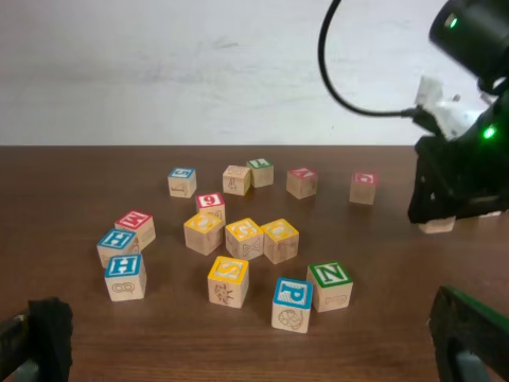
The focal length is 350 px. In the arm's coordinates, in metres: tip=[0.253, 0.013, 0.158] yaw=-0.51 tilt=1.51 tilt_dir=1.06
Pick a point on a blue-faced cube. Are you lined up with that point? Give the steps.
Blue-faced cube: at (125, 271)
Where the gripper would land if it went straight down: below the image
Gap right in the image ≈ -0.103 m
Gap up in the image ≈ 0.164 m
Image right, in the arm's axes = (cos(yaw), sin(yaw)) = (cos(-0.51), sin(-0.51)) = (0.873, -0.488)
Image up, in the arm's axes = (-sin(yaw), cos(yaw)) = (0.488, 0.873)
Move = gap right × image right + gap up × image up = -0.103 × (0.873, -0.488) + 0.164 × (0.488, 0.873) = (-0.010, 0.193) m
Target = tip + move = (0.253, 0.013) + (-0.010, 0.193) = (0.243, 0.206) m
Distance to move = √((-0.010)² + 0.193²) = 0.193 m
Lined up (within 0.02 m)? 0.193 ≥ 0.02, so no
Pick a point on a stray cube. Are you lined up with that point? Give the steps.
Stray cube: at (293, 298)
Where the gripper would land if it went straight down: below the image
Gap right in the image ≈ 0.042 m
Gap up in the image ≈ 0.132 m
Image right, in the arm's axes = (cos(yaw), sin(yaw)) = (cos(-0.51), sin(-0.51)) = (0.873, -0.488)
Image up, in the arm's axes = (-sin(yaw), cos(yaw)) = (0.488, 0.873)
Move = gap right × image right + gap up × image up = 0.042 × (0.873, -0.488) + 0.132 × (0.488, 0.873) = (0.101, 0.095) m
Target = tip + move = (0.253, 0.013) + (0.101, 0.095) = (0.354, 0.108) m
Distance to move = √(0.101² + 0.095²) = 0.139 m
Lined up (within 0.02 m)? 0.139 ≥ 0.02, so no
